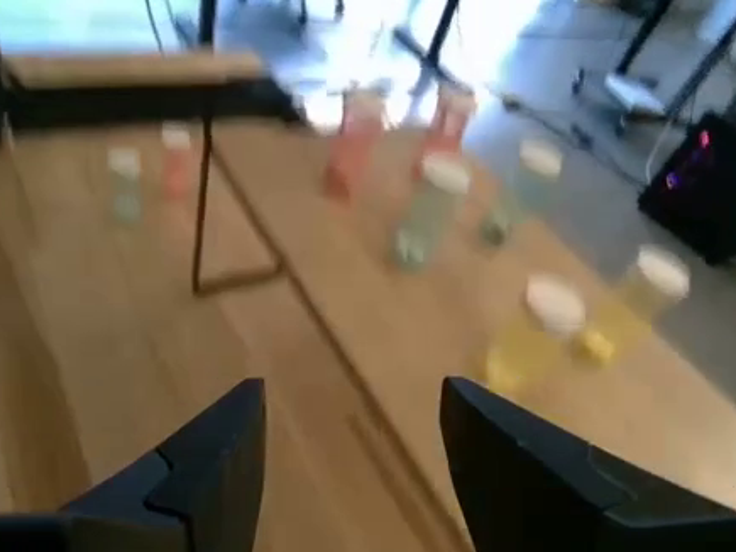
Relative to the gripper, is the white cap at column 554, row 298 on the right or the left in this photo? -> Right
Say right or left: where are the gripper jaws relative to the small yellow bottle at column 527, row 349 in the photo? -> Left
